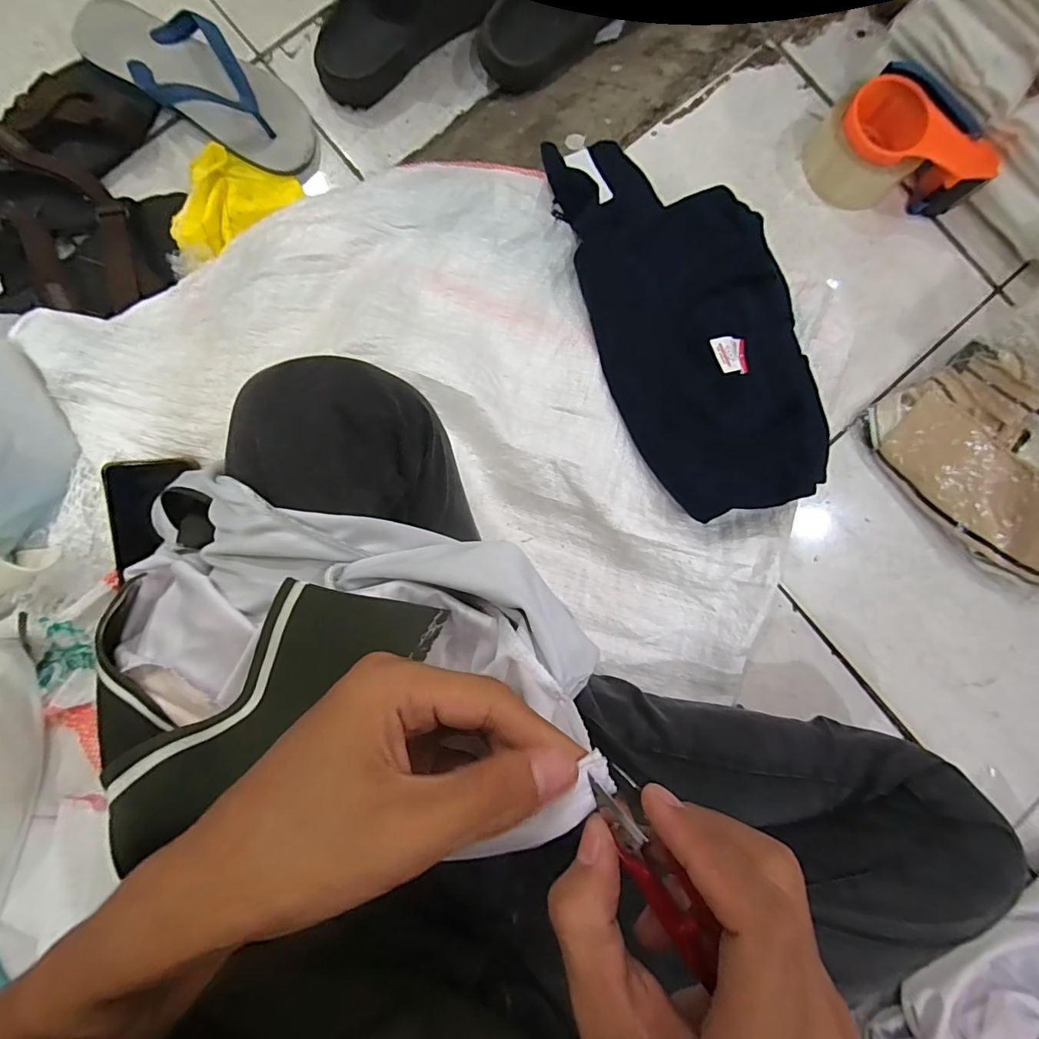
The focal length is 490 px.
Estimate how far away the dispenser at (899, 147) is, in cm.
48.9
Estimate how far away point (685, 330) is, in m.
0.411
